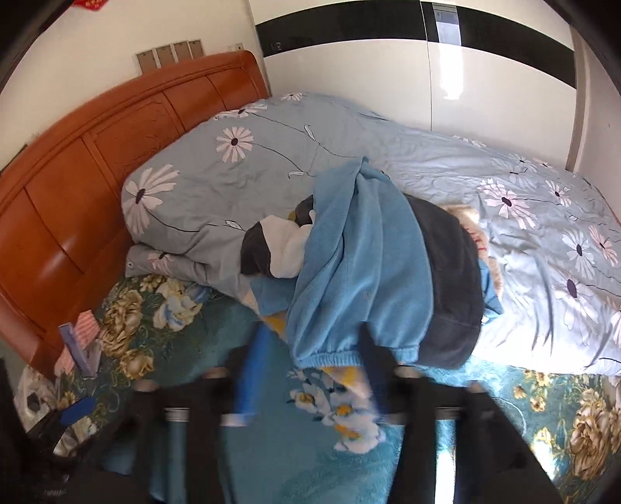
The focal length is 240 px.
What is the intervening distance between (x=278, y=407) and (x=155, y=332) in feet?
1.14

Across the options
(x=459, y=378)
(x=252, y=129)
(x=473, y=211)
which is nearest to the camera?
(x=459, y=378)

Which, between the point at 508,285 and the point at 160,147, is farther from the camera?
the point at 160,147

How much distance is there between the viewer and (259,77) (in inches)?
31.99

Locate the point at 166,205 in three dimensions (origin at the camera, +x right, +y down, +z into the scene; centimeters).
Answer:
(-34.0, -14.4, 47.7)

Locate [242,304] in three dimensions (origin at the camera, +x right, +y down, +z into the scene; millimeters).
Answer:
(-138, 79, 470)

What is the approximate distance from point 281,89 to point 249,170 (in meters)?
0.90

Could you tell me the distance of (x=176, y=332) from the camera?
17.72 inches

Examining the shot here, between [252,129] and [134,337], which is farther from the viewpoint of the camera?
[252,129]

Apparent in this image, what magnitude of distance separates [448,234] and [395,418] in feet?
1.08

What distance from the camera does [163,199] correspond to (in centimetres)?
48.1

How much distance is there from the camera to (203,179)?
1.743 feet

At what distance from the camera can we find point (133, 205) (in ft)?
1.56

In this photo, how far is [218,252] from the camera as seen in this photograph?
449 millimetres

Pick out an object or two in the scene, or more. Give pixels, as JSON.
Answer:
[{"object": "orange wooden headboard", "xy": [78, 175]}]

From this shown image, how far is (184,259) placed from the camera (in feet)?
1.66

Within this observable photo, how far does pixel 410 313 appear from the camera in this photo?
0.25 m

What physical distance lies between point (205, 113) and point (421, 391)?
950mm
